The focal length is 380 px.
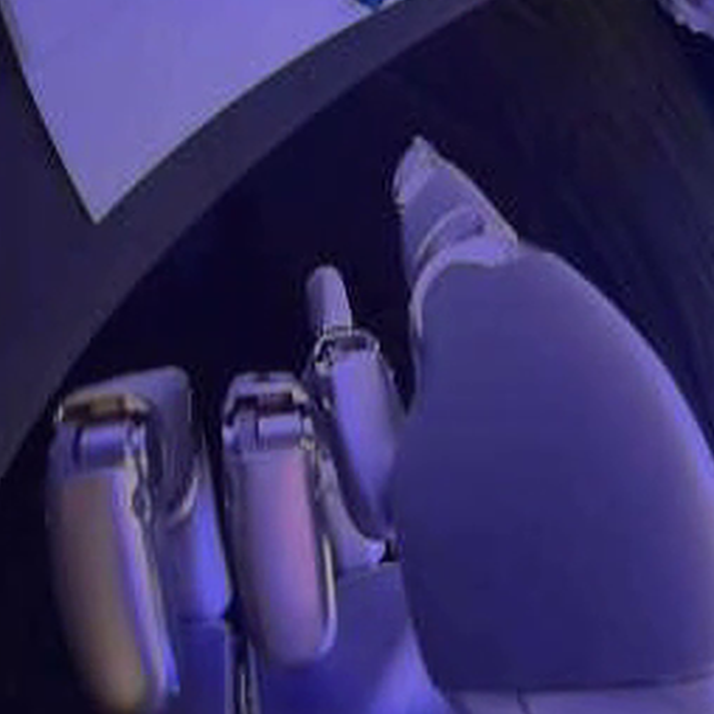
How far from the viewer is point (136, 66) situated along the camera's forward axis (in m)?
0.15

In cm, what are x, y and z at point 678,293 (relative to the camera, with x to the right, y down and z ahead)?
(112.0, -17.4, 100.0)

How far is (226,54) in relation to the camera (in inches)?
7.77

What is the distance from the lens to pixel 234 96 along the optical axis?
0.24m

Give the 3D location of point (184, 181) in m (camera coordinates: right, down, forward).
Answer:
(-0.138, -0.106, 0.272)

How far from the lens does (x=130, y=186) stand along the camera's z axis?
0.682 feet

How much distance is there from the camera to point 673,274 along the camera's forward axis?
100.7 cm

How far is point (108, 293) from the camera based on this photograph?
27.0cm

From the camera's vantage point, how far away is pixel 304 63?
0.935ft

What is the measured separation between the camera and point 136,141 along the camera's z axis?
0.609ft

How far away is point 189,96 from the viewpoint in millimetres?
199

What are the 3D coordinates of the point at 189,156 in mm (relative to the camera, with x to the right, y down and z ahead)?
(-127, -115, 255)
